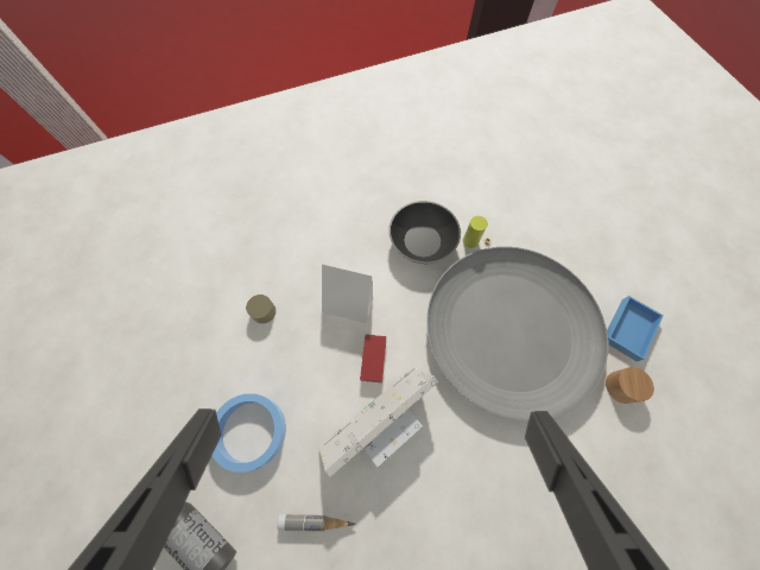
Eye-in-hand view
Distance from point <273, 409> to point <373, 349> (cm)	15.6
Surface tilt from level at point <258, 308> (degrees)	0
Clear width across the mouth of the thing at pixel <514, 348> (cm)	25.8
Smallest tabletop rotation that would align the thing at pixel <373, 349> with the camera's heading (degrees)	5
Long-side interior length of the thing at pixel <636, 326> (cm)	7.6
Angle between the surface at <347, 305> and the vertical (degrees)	25
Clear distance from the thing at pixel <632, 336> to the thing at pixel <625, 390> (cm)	2.5
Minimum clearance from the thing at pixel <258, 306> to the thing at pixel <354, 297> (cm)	7.0
